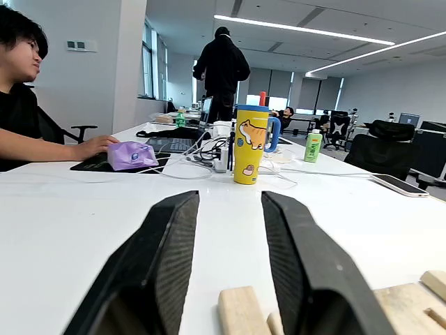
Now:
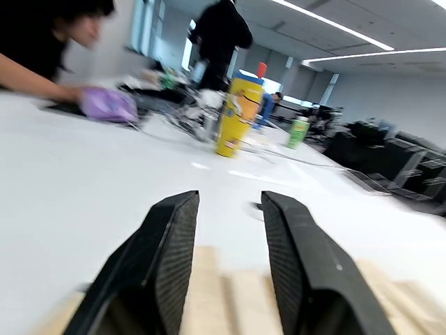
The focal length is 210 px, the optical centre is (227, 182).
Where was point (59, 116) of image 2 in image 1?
[88, 174]
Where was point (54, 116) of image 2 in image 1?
[84, 174]
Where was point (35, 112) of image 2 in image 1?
[67, 173]
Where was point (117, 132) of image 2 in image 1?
[139, 178]
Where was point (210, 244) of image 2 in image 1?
[240, 284]
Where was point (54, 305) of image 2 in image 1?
out of view
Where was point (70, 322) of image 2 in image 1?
on the gripper
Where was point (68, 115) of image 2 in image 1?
[96, 171]
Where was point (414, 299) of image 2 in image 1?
out of view
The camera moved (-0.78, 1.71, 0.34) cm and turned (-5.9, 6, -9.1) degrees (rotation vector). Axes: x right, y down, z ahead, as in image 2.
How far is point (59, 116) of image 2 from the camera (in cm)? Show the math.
In image 1: (88, 174)
Lens distortion: small
Without the rotation = (88, 174) rotated by (5.9, -6, 9.1) degrees = (57, 125)
Shift in y = 125 − 116 = 9 px, too small to triangulate
Depth ≈ 48.8 cm
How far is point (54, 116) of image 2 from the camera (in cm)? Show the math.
In image 1: (84, 174)
Lens distortion: small
Without the rotation = (84, 174) rotated by (5.9, -6, 9.1) degrees = (52, 124)
Shift in y = 124 − 116 = 8 px, too small to triangulate
Depth ≈ 48.4 cm
